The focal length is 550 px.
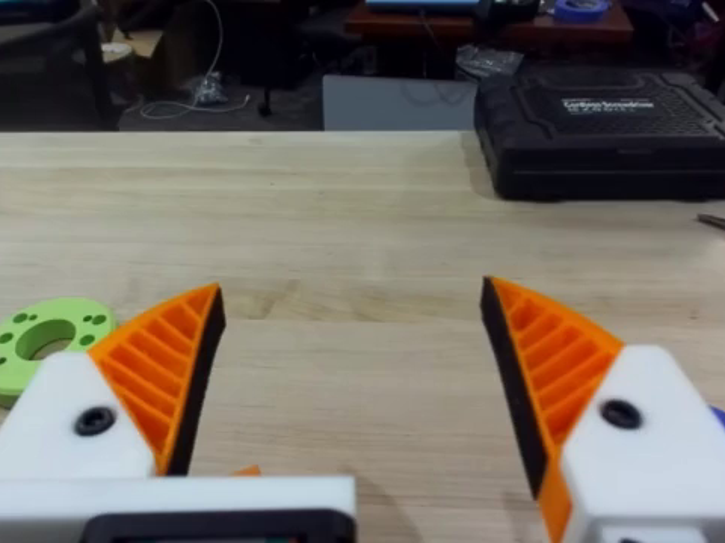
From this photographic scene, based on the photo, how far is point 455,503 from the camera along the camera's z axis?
11.67 inches

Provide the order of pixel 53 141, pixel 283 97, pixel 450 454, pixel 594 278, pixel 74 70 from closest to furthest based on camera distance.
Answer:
pixel 450 454, pixel 594 278, pixel 53 141, pixel 74 70, pixel 283 97

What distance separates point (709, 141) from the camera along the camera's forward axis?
0.483 meters

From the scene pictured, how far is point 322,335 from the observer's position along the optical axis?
0.391 metres

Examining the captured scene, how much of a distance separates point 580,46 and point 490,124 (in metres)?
0.936

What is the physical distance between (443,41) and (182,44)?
2254 millimetres

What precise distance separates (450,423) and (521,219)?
231 millimetres

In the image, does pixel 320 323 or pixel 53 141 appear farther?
pixel 53 141

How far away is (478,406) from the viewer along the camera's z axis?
1.128 ft

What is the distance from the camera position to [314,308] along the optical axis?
1.354 ft

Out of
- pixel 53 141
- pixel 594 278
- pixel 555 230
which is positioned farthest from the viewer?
pixel 53 141

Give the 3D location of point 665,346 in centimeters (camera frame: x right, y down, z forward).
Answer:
(20.3, 5.0, 37.9)

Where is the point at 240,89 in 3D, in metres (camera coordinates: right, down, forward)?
(-0.690, -1.034, 3.093)

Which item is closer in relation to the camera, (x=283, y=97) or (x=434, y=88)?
(x=434, y=88)

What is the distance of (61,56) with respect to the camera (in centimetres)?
108.4

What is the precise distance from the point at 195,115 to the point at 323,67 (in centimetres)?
80.3

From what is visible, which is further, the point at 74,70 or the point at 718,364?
the point at 74,70

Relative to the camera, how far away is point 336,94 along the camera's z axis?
1.528 metres

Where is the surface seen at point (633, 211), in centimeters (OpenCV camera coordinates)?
(24.2, -5.4, 50.2)

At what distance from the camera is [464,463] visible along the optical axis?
31.4 cm

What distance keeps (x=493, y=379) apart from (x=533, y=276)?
0.113 metres

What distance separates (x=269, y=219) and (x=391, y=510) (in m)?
0.292

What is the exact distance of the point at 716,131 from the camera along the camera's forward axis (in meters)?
0.489
